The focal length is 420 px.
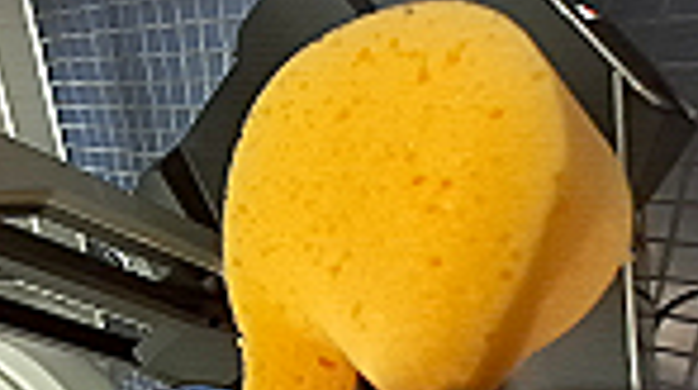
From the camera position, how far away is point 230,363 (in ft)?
1.006

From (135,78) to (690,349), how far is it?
1.054m

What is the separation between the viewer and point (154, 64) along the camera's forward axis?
32.93 inches

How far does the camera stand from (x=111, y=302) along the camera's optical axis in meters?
0.257

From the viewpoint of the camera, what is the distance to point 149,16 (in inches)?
31.78

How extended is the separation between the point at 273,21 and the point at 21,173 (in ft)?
0.804

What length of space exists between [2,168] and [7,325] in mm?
115

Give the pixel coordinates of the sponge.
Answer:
[415,197]

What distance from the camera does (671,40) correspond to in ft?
1.569

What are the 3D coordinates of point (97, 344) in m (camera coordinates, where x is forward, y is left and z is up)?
(0.301, 0.190, -0.113)

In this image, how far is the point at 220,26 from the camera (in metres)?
0.742

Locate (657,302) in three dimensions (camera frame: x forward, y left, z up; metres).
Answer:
(0.556, -0.399, -0.139)

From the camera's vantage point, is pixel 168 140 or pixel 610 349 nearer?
pixel 610 349

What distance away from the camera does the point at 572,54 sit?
271 millimetres

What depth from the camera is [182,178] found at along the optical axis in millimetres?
527

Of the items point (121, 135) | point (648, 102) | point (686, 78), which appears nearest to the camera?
point (648, 102)

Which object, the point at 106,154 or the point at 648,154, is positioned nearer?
the point at 648,154

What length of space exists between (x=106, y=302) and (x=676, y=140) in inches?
15.96
